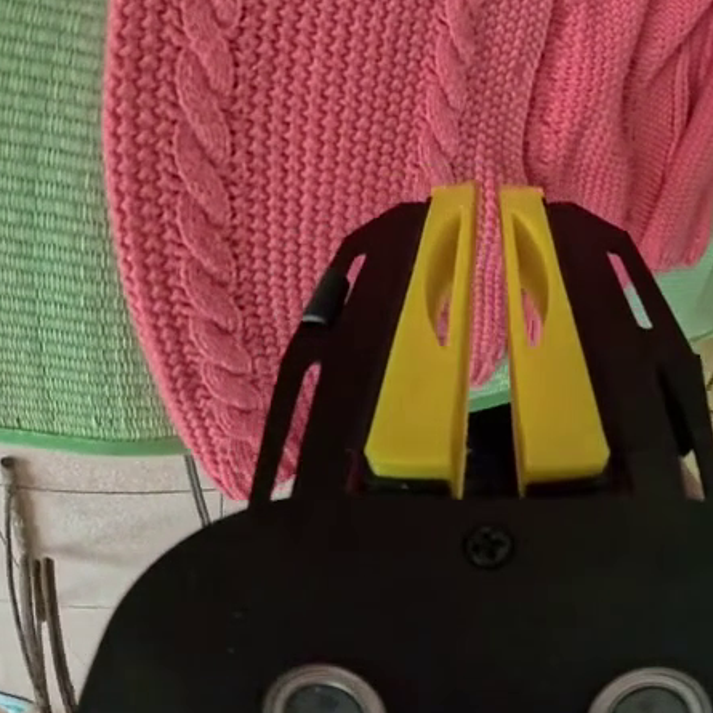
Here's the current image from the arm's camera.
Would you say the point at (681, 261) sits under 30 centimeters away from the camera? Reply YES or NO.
NO
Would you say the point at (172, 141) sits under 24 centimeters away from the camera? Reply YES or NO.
YES
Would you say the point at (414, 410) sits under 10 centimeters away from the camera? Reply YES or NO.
YES
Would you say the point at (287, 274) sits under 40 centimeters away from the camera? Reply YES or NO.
YES
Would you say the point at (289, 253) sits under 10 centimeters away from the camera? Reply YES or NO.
NO
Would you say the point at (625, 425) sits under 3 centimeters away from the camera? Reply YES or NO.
NO
